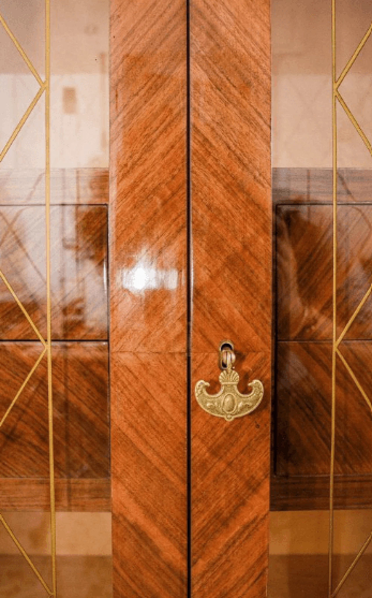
**Am I right that the ornate brass hardware is wider than 2.4 cm? Yes or no?**
Yes

**Give me the range from the camera to the ornate brass hardware.**
64.3 cm

